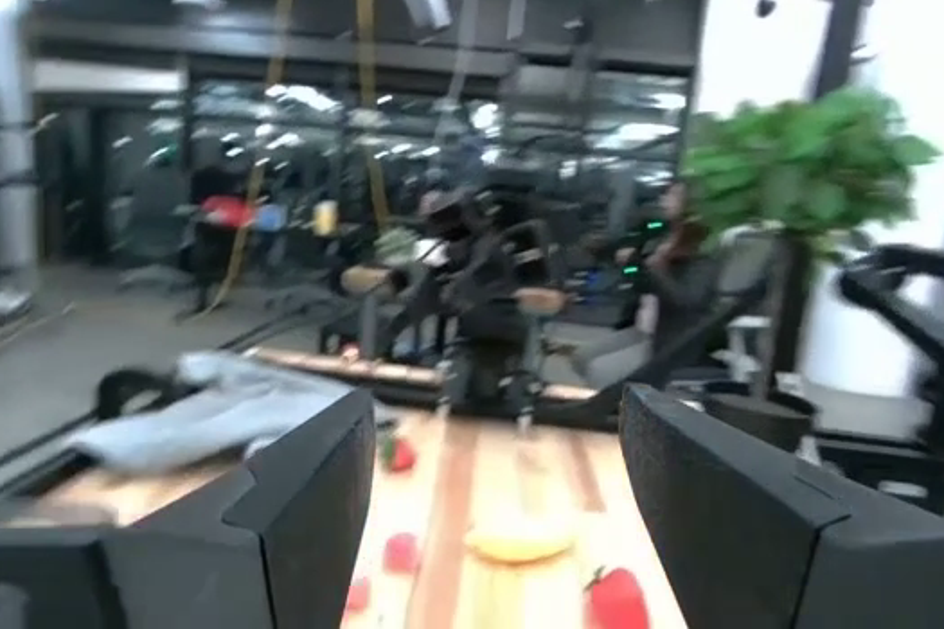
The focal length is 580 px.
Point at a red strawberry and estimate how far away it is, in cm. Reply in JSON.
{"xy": [617, 602], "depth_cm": 39.5}
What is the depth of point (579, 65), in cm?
439.5
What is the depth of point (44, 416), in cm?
266.3
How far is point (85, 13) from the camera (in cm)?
466.1
